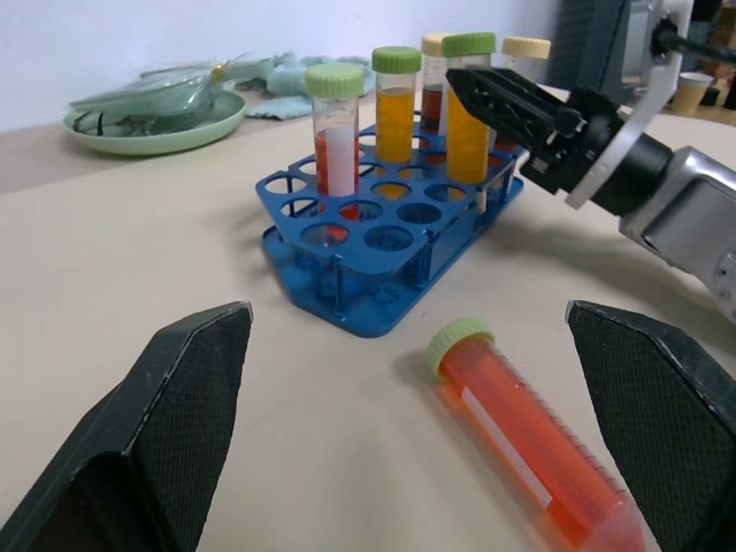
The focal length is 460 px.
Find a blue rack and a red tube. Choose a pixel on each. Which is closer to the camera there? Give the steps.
Blue rack: pixel (380, 247), depth ≈ 26.0 cm
Red tube: pixel (524, 432), depth ≈ 17.9 cm
Compare the depths: 17.9 < 26.0
Closer to the camera: red tube
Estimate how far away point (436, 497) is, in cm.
17.7
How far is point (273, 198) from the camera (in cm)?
29.0
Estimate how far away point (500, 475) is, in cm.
18.5
